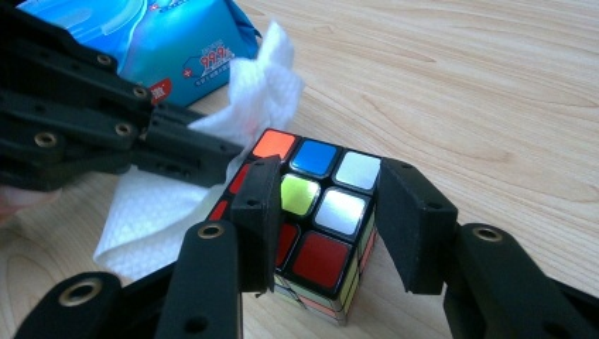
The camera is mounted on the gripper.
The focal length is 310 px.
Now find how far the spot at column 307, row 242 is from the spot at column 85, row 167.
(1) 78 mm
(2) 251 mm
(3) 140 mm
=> (1) 78 mm
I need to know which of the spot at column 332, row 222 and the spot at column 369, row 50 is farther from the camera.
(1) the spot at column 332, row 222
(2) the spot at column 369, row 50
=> (2) the spot at column 369, row 50
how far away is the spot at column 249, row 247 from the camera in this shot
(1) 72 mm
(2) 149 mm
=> (1) 72 mm
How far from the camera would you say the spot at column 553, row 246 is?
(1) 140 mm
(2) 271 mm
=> (1) 140 mm
